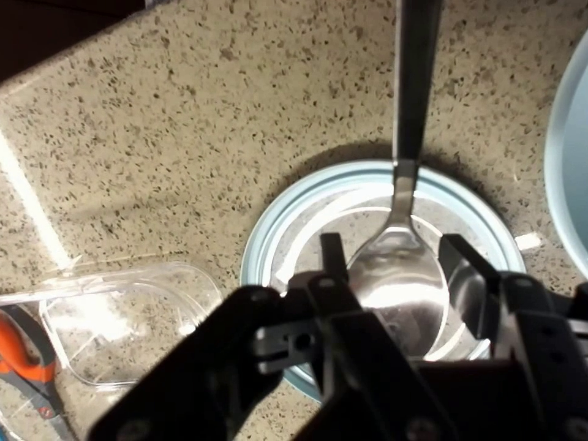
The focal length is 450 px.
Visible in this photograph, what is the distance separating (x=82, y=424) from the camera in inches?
16.27

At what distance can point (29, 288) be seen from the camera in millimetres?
381

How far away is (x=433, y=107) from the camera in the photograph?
0.265 meters

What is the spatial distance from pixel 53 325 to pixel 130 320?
72 millimetres

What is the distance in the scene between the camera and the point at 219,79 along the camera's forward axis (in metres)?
0.289

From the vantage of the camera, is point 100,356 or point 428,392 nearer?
point 428,392

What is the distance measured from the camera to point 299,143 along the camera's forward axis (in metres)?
0.290

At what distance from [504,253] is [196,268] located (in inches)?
8.37

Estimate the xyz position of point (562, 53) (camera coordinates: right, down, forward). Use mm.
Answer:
(148, -92, 241)

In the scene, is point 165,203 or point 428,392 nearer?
point 428,392

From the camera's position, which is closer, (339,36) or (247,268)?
(339,36)

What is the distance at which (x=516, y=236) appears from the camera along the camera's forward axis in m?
0.278

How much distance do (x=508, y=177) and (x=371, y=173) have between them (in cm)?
8.3

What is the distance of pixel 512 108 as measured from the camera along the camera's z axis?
25.6 cm

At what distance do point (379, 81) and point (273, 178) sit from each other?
0.092 metres

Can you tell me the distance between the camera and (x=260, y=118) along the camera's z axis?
0.291 m

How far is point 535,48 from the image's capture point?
24.4cm

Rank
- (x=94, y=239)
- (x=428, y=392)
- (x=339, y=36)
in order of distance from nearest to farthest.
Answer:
(x=428, y=392) < (x=339, y=36) < (x=94, y=239)

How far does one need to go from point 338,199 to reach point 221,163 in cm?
8.3

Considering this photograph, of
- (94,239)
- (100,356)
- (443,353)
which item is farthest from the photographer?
(100,356)

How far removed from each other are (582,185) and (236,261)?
223 mm

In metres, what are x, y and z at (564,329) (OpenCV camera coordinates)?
(0.059, 0.024, 0.095)

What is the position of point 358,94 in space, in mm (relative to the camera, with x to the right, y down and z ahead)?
(39, -77, 272)
